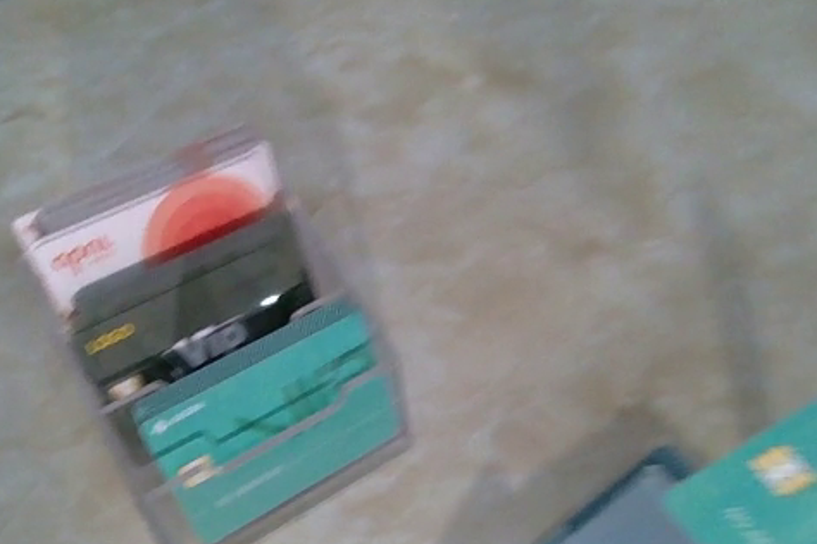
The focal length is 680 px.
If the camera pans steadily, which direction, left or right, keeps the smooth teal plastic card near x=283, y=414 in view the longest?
left

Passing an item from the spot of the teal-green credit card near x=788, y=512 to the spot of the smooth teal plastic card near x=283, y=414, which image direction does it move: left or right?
left

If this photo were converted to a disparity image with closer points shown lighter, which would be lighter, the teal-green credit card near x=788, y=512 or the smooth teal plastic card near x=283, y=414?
the teal-green credit card

